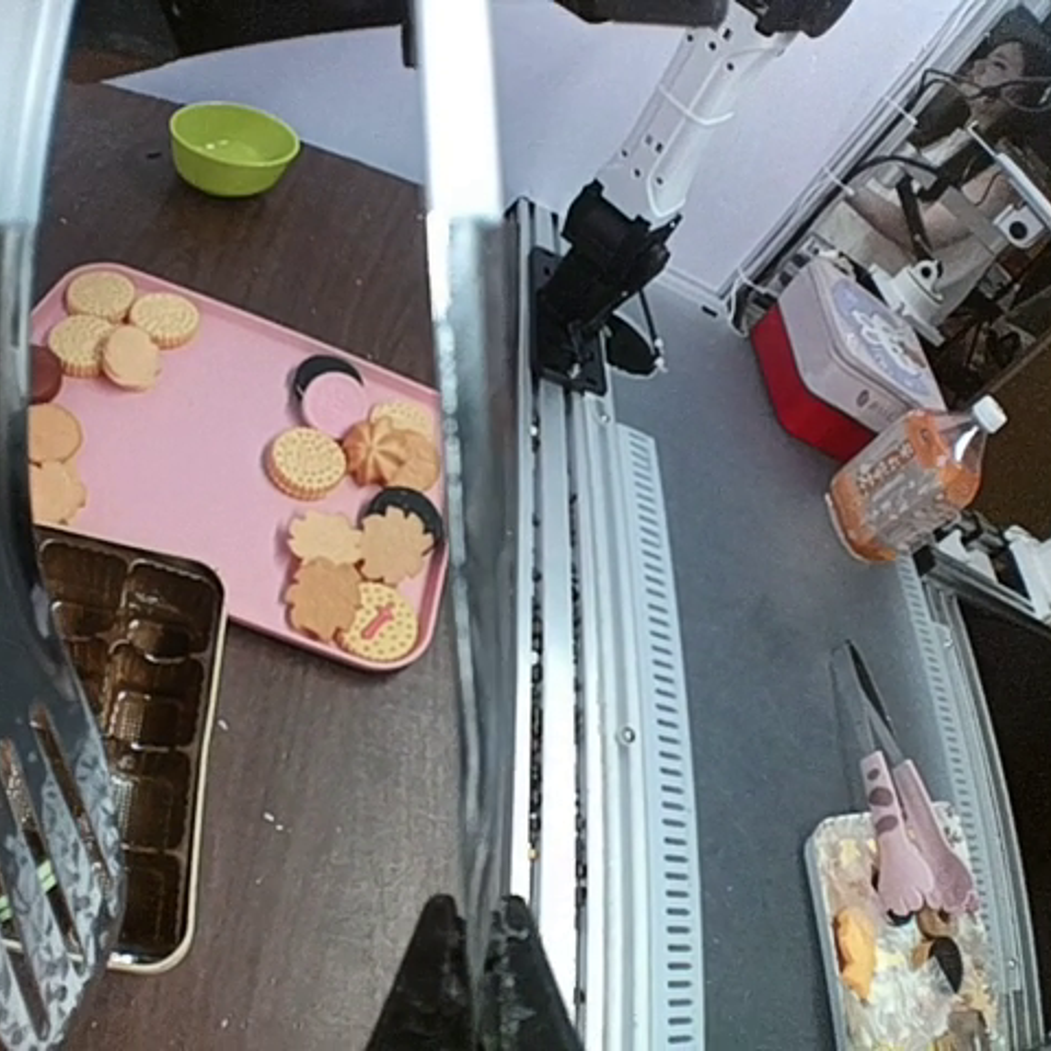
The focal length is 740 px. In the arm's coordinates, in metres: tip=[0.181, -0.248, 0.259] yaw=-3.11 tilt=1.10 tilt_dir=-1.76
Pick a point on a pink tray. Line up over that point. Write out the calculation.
Pink tray: at (174, 476)
Going straight down, the gripper lands at: (255, 976)
Offset right in the picture ≈ -0.086 m
Offset up in the picture ≈ 0.257 m
Picture right, in the arm's axes = (cos(yaw), sin(yaw)) = (cos(-3.11), sin(-3.11)) = (-1.000, -0.032)
Picture up, in the arm's axes = (-sin(yaw), cos(yaw)) = (0.032, -1.000)
Move = offset right · picture right + offset up · picture up = -0.086 · (-1.000, -0.032) + 0.257 · (0.032, -1.000) = (0.094, -0.254) m
Goal = tip + move = (0.181, -0.248) + (0.094, -0.254) = (0.275, -0.502) m
Distance to move = √(0.094² + (-0.254)²) = 0.271 m
Lined up before moving (within 0.02 m)? 0.271 ≥ 0.02, so no
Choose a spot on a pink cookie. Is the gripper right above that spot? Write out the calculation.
Pink cookie: at (333, 399)
Going straight down, the gripper lands at: (255, 976)
Offset right in the picture ≈ -0.003 m
Offset up in the picture ≈ 0.337 m
Picture right, in the arm's axes = (cos(yaw), sin(yaw)) = (cos(-3.11), sin(-3.11)) = (-1.000, -0.032)
Picture up, in the arm's axes = (-sin(yaw), cos(yaw)) = (0.032, -1.000)
Move = offset right · picture right + offset up · picture up = -0.003 · (-1.000, -0.032) + 0.337 · (0.032, -1.000) = (0.014, -0.337) m
Goal = tip + move = (0.181, -0.248) + (0.014, -0.337) = (0.195, -0.585) m
Distance to move = √(0.014² + (-0.337)²) = 0.337 m
Lined up (within 0.02 m)? 0.337 ≥ 0.02, so no
